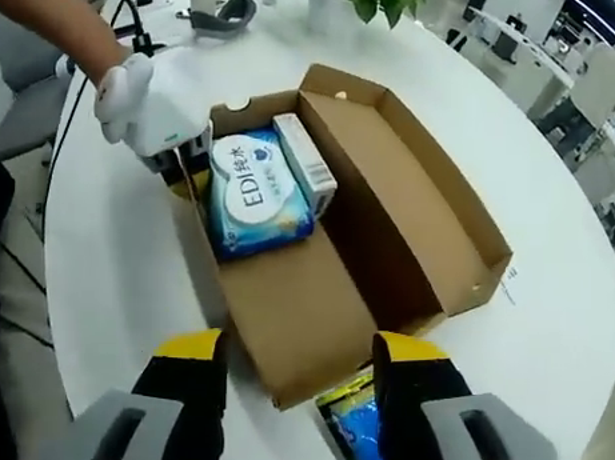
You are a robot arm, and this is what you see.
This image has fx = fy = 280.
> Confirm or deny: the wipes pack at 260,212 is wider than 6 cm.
Yes
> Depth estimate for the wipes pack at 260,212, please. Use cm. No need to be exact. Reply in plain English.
The wipes pack at 260,212 sits 26 cm from the camera.
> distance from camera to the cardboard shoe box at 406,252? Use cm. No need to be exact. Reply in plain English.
From the viewpoint of this photo, the cardboard shoe box at 406,252 is 23 cm away.
